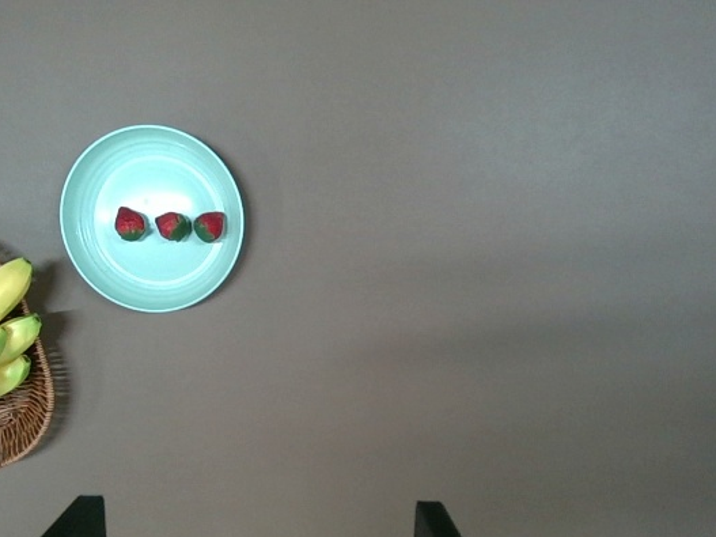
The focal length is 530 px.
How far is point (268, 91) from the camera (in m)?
0.56
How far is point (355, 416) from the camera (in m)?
0.64
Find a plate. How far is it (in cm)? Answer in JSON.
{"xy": [151, 278], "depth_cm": 59.5}
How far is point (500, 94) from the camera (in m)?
0.57
